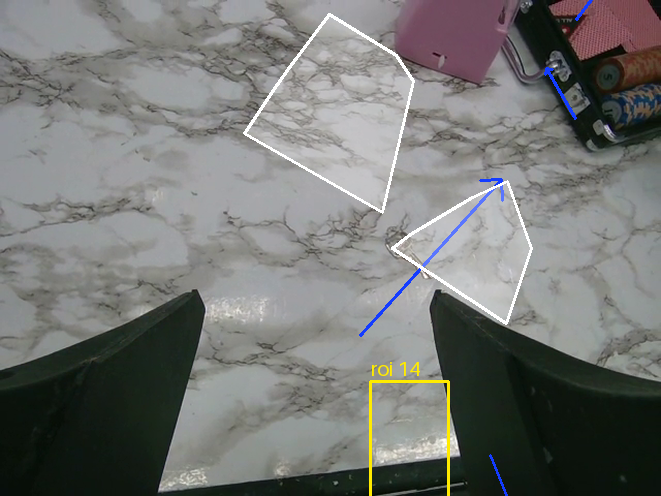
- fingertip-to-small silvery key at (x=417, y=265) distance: 248 millimetres
